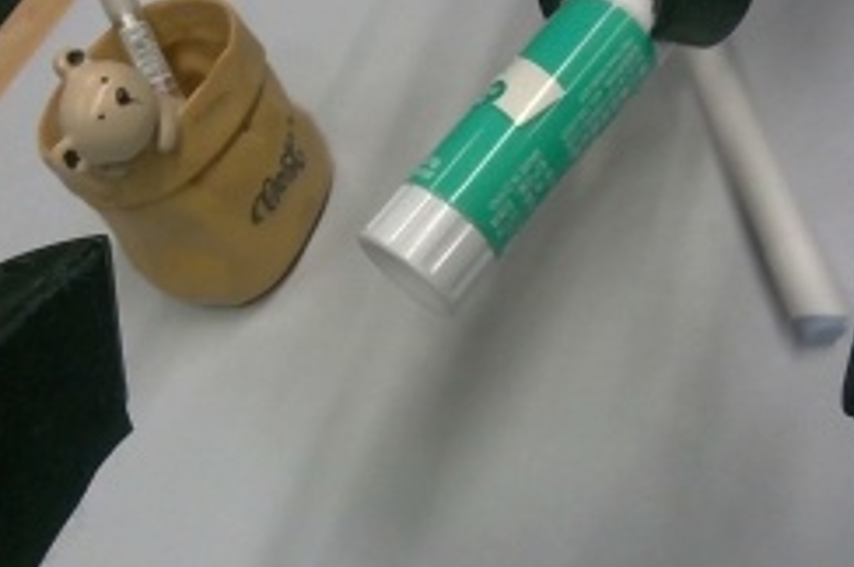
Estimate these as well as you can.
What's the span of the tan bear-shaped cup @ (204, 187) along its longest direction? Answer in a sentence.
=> I'd guess 104 mm.
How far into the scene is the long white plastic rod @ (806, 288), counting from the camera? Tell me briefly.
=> Depth: 195 mm.
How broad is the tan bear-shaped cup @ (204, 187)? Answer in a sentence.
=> It measures about 70 mm.
